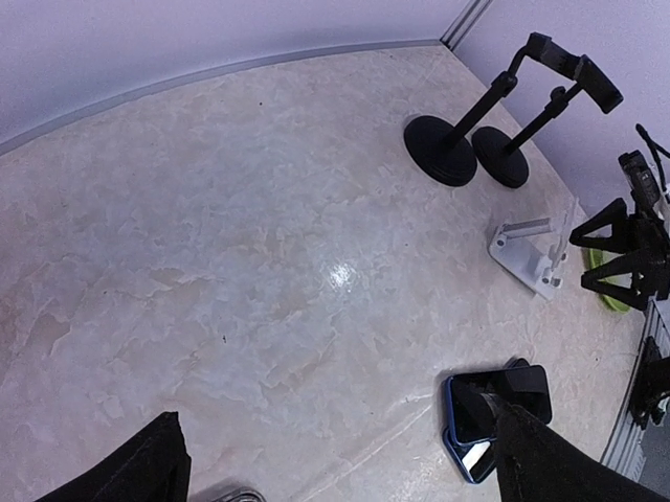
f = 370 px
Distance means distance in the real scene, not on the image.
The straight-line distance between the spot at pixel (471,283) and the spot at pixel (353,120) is 241 mm.
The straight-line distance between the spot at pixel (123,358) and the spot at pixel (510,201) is 512 mm.
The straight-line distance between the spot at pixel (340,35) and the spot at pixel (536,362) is 544 mm.
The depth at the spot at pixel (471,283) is 397 mm.
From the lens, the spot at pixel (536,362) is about 389 mm away.
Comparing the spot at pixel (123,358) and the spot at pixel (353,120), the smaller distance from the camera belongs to the spot at pixel (123,358).
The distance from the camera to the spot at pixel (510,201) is 497 mm.
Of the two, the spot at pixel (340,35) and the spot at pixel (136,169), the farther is the spot at pixel (340,35).
